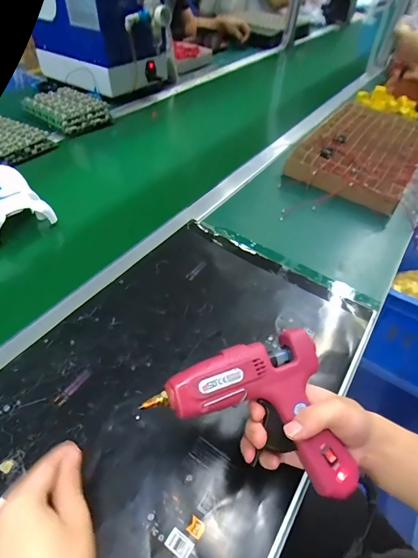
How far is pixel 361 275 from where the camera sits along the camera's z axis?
0.59m

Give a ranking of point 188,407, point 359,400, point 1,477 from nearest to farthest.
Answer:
point 188,407 → point 1,477 → point 359,400

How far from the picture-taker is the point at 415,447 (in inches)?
13.60

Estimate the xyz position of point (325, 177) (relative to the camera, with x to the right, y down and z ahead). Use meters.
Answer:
(0.251, -0.219, 0.732)

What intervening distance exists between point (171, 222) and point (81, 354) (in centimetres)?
30.7

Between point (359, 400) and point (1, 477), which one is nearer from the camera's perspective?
point (1, 477)

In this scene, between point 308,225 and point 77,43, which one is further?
point 77,43

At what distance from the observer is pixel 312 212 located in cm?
70.0

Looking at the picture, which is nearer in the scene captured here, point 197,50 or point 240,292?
point 240,292

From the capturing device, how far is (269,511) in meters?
0.34

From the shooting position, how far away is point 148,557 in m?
0.31

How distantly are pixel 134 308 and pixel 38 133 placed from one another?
1.810 feet

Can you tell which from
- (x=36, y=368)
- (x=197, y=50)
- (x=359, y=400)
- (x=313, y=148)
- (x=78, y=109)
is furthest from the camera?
(x=197, y=50)

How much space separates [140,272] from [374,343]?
0.70 m

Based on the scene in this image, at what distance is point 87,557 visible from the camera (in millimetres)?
234

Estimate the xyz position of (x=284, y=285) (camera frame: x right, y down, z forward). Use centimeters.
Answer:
(12.2, 1.1, 55.0)

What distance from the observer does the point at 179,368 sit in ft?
1.44

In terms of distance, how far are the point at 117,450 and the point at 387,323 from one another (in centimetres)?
73.9

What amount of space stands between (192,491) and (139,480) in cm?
5.5

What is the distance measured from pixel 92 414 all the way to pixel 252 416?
19.7cm

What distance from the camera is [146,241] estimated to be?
60.6 cm

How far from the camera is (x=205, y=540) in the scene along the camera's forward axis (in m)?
0.32

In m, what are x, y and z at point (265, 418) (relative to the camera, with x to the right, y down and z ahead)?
(0.051, 0.127, 0.307)
